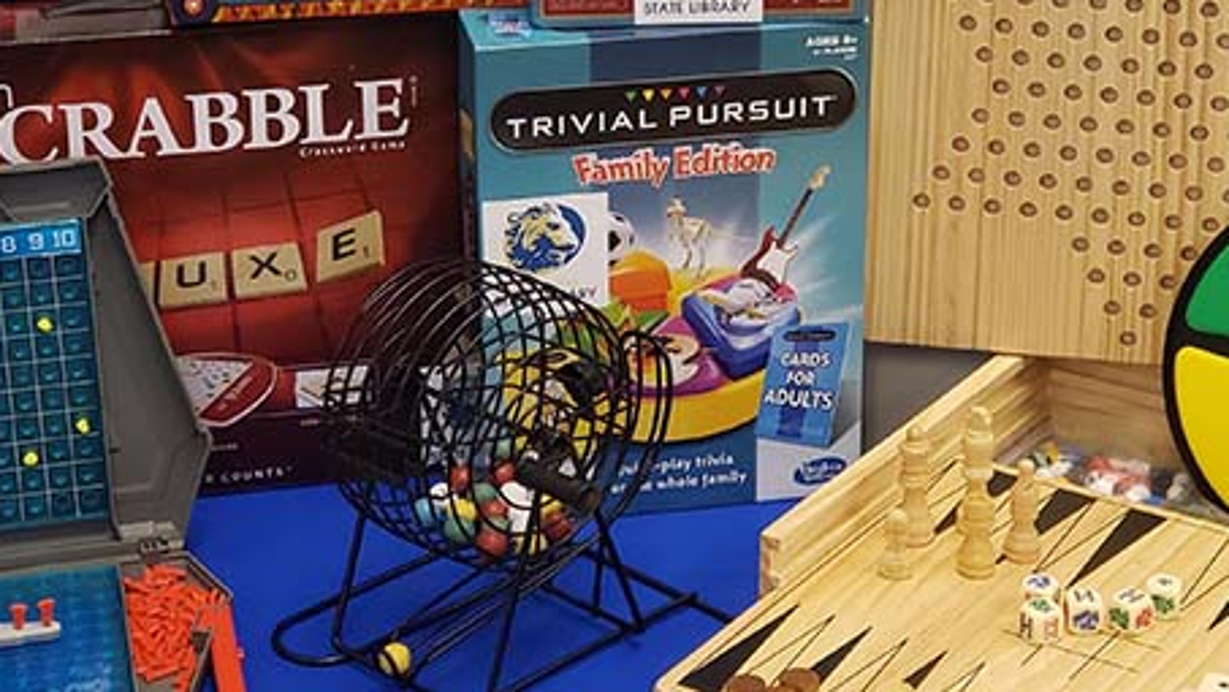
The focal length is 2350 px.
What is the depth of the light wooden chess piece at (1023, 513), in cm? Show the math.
Edges: (1030, 465), (1018, 563)
Actual size ≈ 6.7 cm
Size in the image = sqrt((1030 - 1018)^2 + (563 - 465)^2) = 99 px
Distance = focal length * actual size / size in the image = 2350 * 6.7 / 99 = 159.0 cm
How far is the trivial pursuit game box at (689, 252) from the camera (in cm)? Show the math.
Edges: (661, 29), (661, 506)
Actual size ≈ 34.5 cm
Size in the image = 506 - 29 = 477 px
Distance = focal length * actual size / size in the image = 2350 * 34.5 / 477 = 170.0 cm
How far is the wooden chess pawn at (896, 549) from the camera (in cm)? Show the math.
Edges: (900, 508), (892, 581)
Actual size ≈ 4.8 cm
Size in the image = sqrt((900 - 892)^2 + (581 - 508)^2) = 73 px
Distance = focal length * actual size / size in the image = 2350 * 4.8 / 73 = 154.5 cm
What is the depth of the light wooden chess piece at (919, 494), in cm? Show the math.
Edges: (916, 426), (918, 547)
Actual size ≈ 8.1 cm
Size in the image = sqrt((918 - 916)^2 + (547 - 426)^2) = 121 px
Distance = focal length * actual size / size in the image = 2350 * 8.1 / 121 = 157.3 cm
